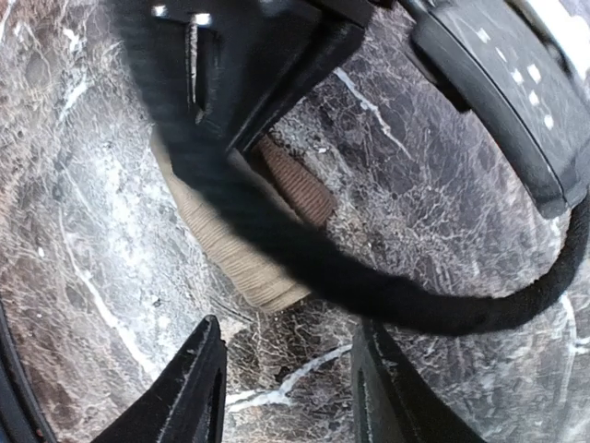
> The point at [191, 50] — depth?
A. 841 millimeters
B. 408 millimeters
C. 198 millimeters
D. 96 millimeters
D.
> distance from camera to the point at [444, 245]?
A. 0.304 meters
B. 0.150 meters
B.
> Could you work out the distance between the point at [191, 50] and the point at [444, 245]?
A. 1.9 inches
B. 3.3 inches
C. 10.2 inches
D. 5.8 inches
D.
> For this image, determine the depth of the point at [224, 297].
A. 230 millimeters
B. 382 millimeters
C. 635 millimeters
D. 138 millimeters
D.
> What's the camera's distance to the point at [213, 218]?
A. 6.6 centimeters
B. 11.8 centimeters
B.
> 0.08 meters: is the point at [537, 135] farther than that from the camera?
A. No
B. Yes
A.
